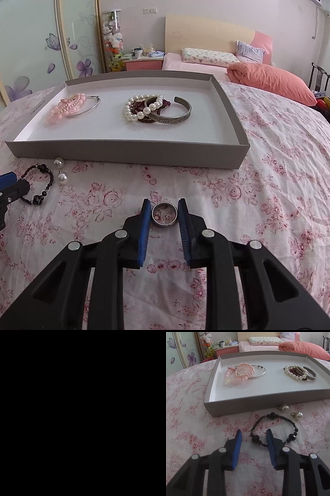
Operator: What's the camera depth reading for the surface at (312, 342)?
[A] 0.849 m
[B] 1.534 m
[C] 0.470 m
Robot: B
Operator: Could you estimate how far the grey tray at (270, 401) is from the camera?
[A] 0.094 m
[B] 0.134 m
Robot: B
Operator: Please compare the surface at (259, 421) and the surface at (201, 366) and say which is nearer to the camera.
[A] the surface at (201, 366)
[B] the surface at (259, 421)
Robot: B
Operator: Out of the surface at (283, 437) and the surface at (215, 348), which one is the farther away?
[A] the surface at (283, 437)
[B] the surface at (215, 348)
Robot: B
